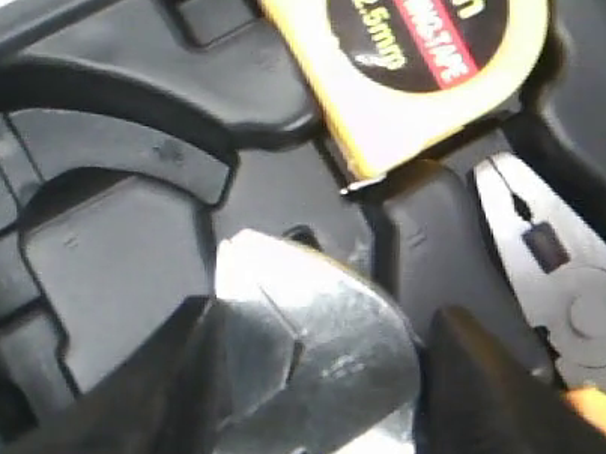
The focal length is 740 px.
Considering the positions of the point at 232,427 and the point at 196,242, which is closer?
the point at 232,427

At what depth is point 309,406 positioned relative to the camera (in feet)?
0.396

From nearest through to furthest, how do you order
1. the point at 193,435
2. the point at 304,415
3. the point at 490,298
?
the point at 193,435
the point at 304,415
the point at 490,298

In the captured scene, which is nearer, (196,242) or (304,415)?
(304,415)

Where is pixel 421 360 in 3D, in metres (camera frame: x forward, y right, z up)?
(0.121, 0.019, -0.021)

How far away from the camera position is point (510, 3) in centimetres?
15.2

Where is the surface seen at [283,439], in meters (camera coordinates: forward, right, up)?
(0.121, -0.003, -0.034)

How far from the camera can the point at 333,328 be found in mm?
120

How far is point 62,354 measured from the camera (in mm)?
150

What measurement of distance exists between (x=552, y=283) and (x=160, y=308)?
84 mm

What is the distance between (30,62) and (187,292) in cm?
5.8

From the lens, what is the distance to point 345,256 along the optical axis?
15.8cm

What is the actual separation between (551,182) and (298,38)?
0.211ft

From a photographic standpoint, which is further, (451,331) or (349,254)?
(349,254)

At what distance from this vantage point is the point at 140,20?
0.154 metres

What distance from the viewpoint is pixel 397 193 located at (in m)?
0.154

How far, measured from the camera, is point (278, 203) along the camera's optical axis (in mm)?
160

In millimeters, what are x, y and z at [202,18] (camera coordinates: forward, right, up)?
(164, -23, 47)

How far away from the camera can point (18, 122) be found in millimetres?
173

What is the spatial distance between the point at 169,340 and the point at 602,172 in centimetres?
10.0

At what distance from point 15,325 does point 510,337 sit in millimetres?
105

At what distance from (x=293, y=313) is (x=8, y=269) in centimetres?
8.2

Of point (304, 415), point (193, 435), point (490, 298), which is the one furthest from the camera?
point (490, 298)
